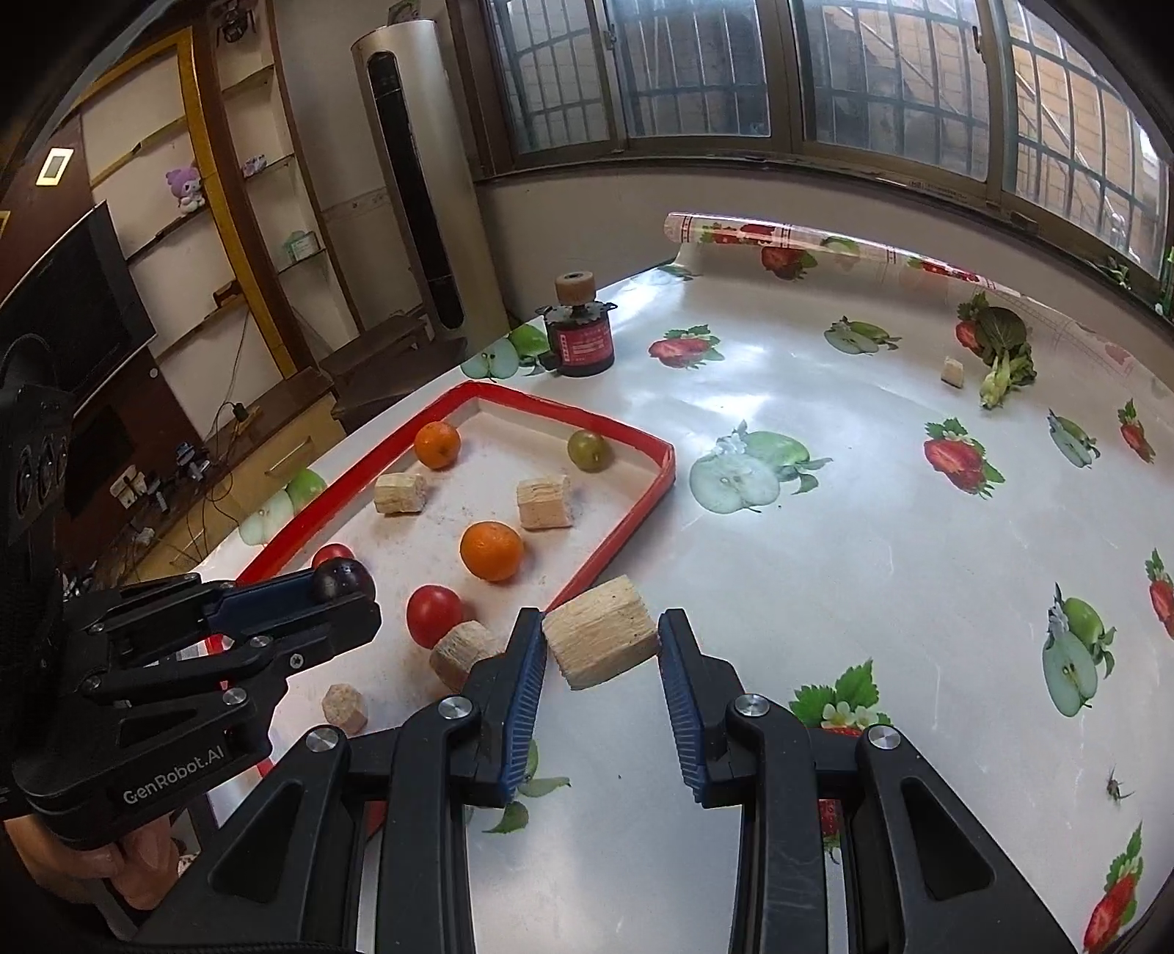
Relative to the camera, the red label at (580,346) sits at a depth of 375 mm.
Relative to the camera, the pale wood block at (601,634) sits at a depth of 108 mm.
The Euclidean distance from the pale wood block at (601,634) to the red label at (580,346) measures 317 mm.
From the image, the width of the pale wood block at (601,634) is estimated at 25 mm.
